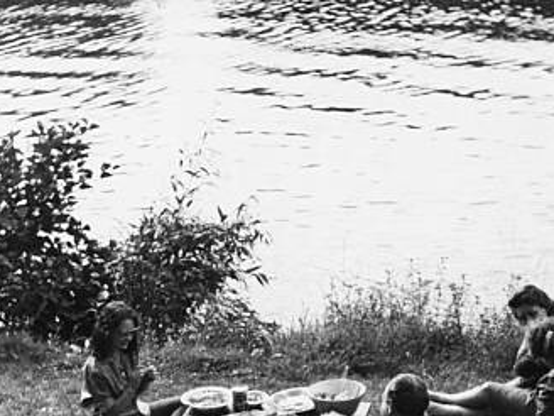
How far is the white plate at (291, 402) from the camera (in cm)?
1706.2
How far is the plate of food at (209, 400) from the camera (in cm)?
1735.9
